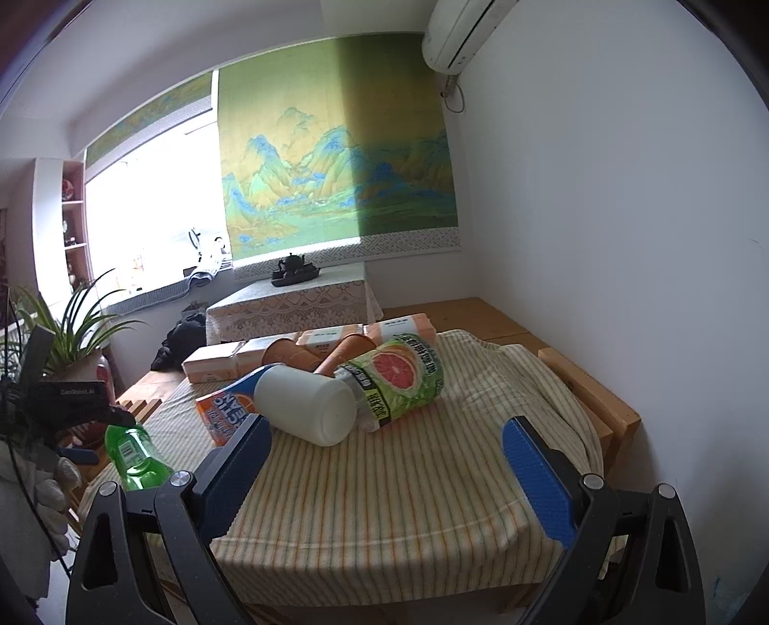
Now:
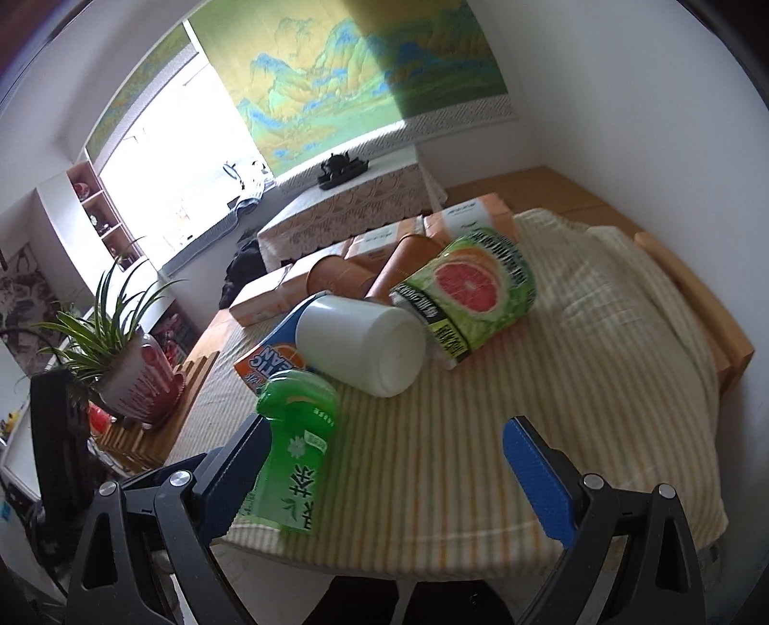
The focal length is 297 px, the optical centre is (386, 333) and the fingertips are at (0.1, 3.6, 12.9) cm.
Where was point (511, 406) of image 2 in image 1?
[420, 460]
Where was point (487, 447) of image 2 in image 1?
[401, 485]
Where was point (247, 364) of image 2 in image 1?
[210, 402]
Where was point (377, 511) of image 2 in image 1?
[310, 526]
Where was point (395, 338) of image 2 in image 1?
[335, 400]
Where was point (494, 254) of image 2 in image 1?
[415, 350]
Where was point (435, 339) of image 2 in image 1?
[365, 404]
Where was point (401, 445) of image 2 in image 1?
[331, 481]
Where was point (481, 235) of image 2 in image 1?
[408, 337]
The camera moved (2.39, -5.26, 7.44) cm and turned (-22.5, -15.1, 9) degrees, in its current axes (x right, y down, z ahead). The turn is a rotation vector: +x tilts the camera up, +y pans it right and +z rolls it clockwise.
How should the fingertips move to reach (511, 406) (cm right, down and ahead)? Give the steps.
Same point in image 1: (420, 460)
Lens distortion: small
With the camera's turn undone = (420, 460) rotated by (22.5, 15.1, -9) degrees = (509, 328)
Parallax in y = 328 - 406 = -78 px
Pixels from centre = 328 - 333 = -5 px
Depth = (focal length * move down - pixels from centre * move ahead) / parallax = (297 * (-5.26) - (-5) * 7.44) / (-78) = (-1562.22 - (-37.2)) / (-78) = -1525.02 / (-78) = 19.6 cm
Right of the camera ~ 9.0 cm
Down from the camera ~ 5.3 cm
Offset = (right, down, depth) - fingertips = (9.0, 5.3, 19.6) - (0.1, 3.6, 12.9) = (8.9, 1.7, 6.7) cm
Would closing now pinch that exact spot? no
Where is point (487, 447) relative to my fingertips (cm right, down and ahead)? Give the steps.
Same point in image 1: (401, 485)
Lens distortion: small
With the camera's turn undone = (401, 485) rotated by (22.5, 15.1, -9) degrees = (491, 351)
Parallax in y = 351 - 447 = -96 px
Pixels from centre = 351 - 333 = 18 px
Depth = (focal length * move down - pixels from centre * move ahead) / parallax = (297 * (-5.26) - 18 * 7.44) / (-96) = (-1562.22 - 133.92) / (-96) = -1696.14 / (-96) = 17.7 cm
Right of the camera ~ 6.6 cm
Down from the camera ~ 7.5 cm
Offset = (right, down, depth) - fingertips = (6.6, 7.5, 17.7) - (0.1, 3.6, 12.9) = (6.5, 3.9, 4.8) cm
Would closing now pinch that exact spot? no
